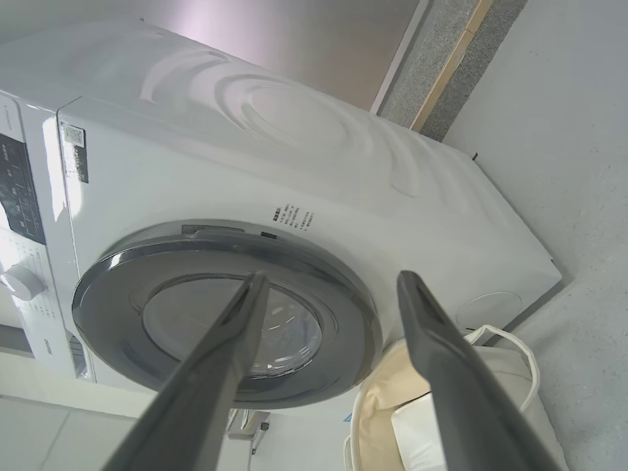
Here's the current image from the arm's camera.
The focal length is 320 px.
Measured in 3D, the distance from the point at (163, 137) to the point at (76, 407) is 214.5 cm.
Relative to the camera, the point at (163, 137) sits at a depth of 36.1 cm.
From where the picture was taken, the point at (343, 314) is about 47.7 cm away.
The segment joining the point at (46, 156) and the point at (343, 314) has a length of 41.6 cm.
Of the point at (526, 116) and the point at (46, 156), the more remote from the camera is the point at (526, 116).
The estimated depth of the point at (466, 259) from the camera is 44.3 cm.
